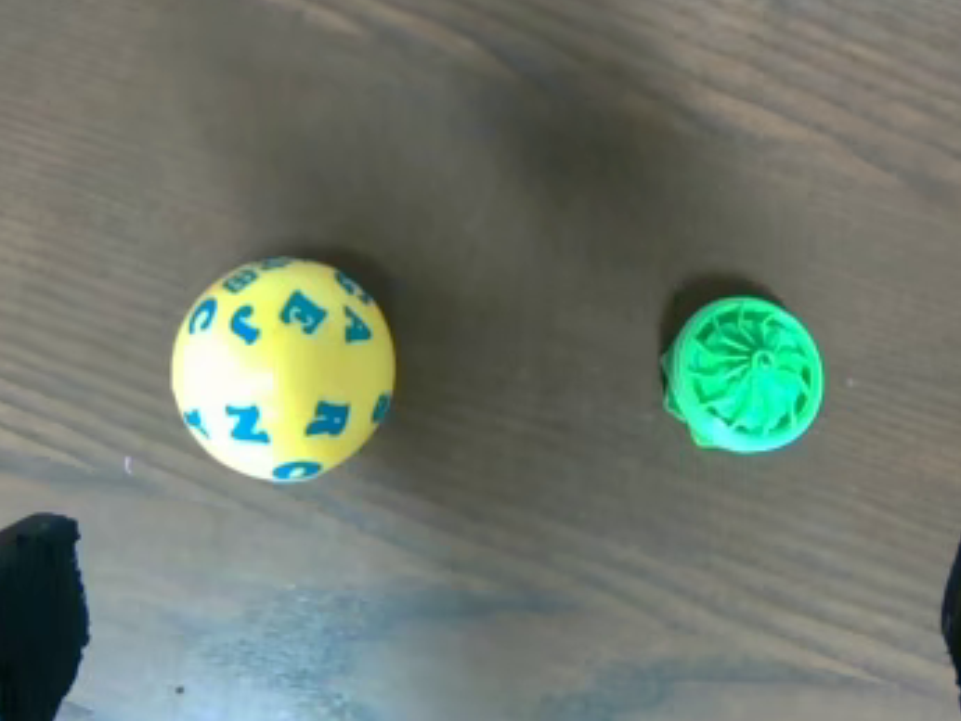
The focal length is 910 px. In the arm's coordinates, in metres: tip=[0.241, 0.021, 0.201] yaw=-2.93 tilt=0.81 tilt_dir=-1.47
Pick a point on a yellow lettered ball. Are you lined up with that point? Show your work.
Yellow lettered ball: pixel (282, 343)
Spot straight below the gripper: (416, 569)
Offset right in the picture ≈ -0.042 m
Offset up in the picture ≈ 0.058 m
Picture right, in the arm's axes = (cos(yaw), sin(yaw)) = (cos(-2.93), sin(-2.93)) = (-0.978, -0.210)
Picture up, in the arm's axes = (-sin(yaw), cos(yaw)) = (0.210, -0.978)
Move = offset right × picture right + offset up × picture up = -0.042 × (-0.978, -0.210) + 0.058 × (0.210, -0.978) = (0.053, -0.048) m
Goal = tip + move = (0.241, 0.021) + (0.053, -0.048) = (0.294, -0.027) m
Length of the move = √(0.053² + (-0.048)²) = 0.072 m
Lined up (within 0.02 m)? 0.072 ≥ 0.02, so no
